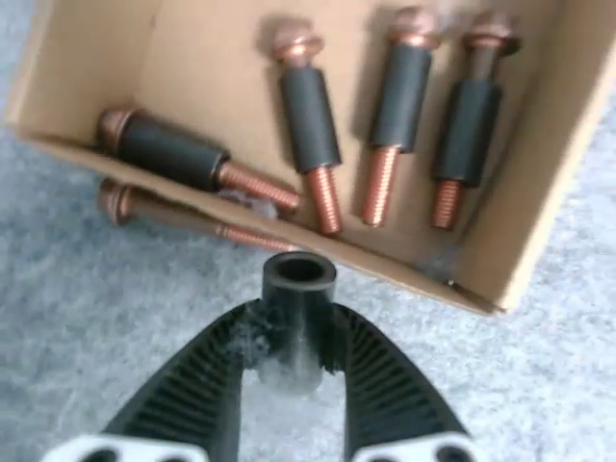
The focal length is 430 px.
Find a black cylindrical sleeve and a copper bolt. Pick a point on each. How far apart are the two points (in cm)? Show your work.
Black cylindrical sleeve: pixel (302, 84), depth ≈ 15.0 cm
Copper bolt: pixel (125, 202), depth ≈ 15.9 cm
Offset in the image plane ≈ 7.6 cm
Depth offset = 15.9 - 15.0 = 0.9 cm
Total distance = √(offset in the image plane² + depth offset²) = √(7.6² + 0.9²) = 7.7 cm
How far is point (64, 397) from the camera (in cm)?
17.5
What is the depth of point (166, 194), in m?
0.13
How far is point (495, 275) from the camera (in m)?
0.12
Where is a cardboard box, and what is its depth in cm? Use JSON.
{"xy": [187, 60], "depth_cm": 16.7}
